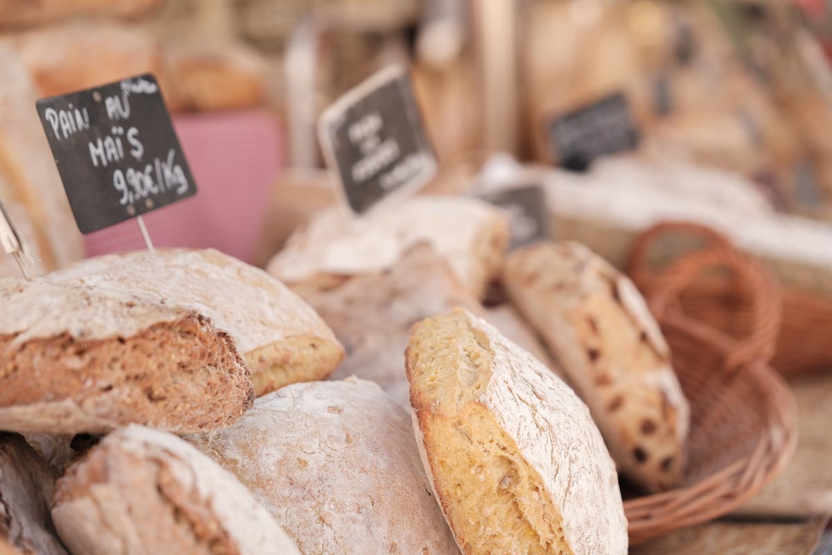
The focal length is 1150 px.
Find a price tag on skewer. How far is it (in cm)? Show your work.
Location: (116, 152)
Opposite edges: (80, 91), (151, 249)
Span in the image = √((151 − 80)² + (249 − 91)²) = 173 px
Real span ≈ 13.3 cm
Depth = focal length × real span ÷ span in the image = 1150 × 13.3 ÷ 173 = 88.4 cm
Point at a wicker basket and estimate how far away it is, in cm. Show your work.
Location: (716, 381)
Opposite edges: (714, 234), (716, 516)
Span in the image = √((716 − 714)² + (516 − 234)²) = 282 px
Real span ≈ 28.3 cm
Depth = focal length × real span ÷ span in the image = 1150 × 28.3 ÷ 282 = 115.4 cm
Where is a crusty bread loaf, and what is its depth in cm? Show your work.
Location: (229, 309)
Opposite edges: (82, 261), (341, 359)
Span in the image = √((341 − 82)² + (359 − 261)²) = 277 px
Real span ≈ 20.4 cm
Depth = focal length × real span ÷ span in the image = 1150 × 20.4 ÷ 277 = 84.7 cm
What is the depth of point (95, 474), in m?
0.690
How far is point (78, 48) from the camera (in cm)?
113.8
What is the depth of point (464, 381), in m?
0.791
